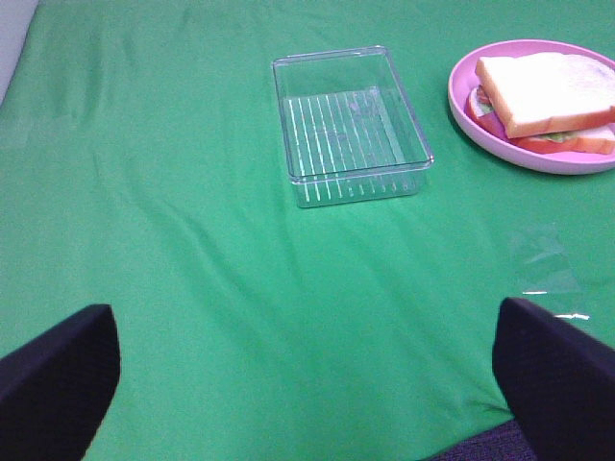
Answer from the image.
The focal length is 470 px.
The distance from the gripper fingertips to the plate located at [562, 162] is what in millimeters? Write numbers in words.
Four hundred ten millimetres.
